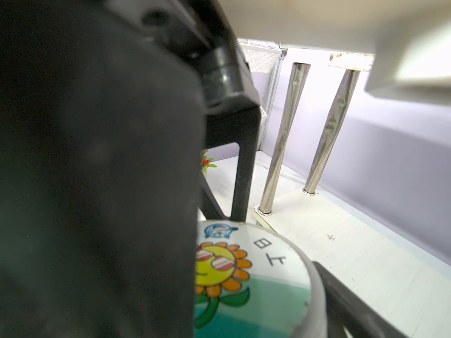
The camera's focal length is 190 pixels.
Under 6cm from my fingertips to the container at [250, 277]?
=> yes
